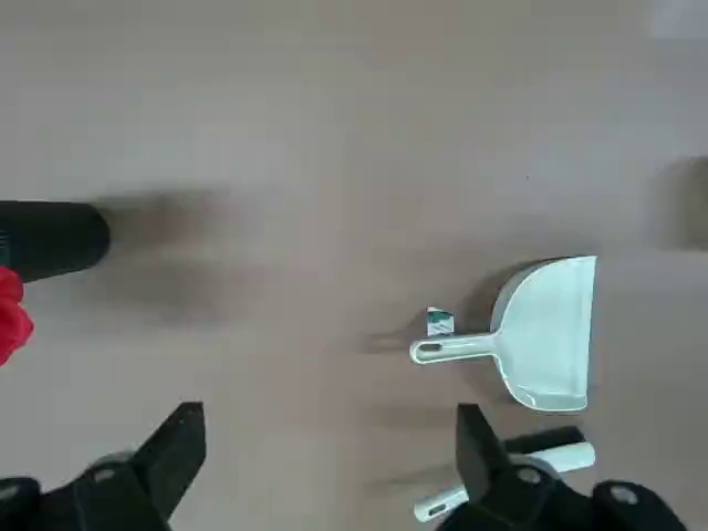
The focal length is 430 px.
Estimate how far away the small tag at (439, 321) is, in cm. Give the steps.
Real size ≈ 4.1 cm
Edge pixels: (426, 321), (454, 321)
Apparent size = 454 − 426 = 28 px
Distance from the camera = focal length × real size / apparent size = 430 × 4.1 / 28 = 63.0 cm
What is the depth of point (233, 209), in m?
0.611
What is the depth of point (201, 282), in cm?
62.2
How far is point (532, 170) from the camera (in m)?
0.616
